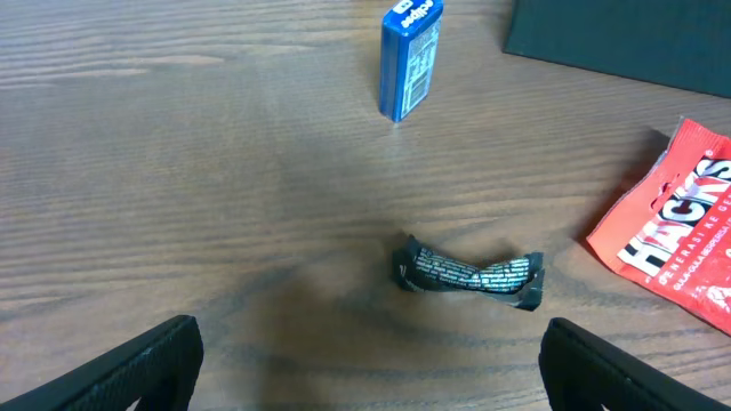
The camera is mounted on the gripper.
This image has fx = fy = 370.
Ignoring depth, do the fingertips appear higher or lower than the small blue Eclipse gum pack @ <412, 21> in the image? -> The fingertips are lower in the image.
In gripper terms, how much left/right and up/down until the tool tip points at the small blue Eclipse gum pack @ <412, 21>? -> The offset is 26 mm right and 74 mm up.
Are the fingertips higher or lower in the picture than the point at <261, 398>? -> In the picture, the fingertips appear higher than the point at <261, 398>.
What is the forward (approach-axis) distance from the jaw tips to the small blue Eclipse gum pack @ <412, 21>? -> About 164 mm.
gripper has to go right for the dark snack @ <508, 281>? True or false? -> true
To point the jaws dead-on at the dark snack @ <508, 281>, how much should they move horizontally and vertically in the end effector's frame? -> To center the dark snack @ <508, 281> on the tool axis, the gripper moves 72 mm right and 45 mm down.
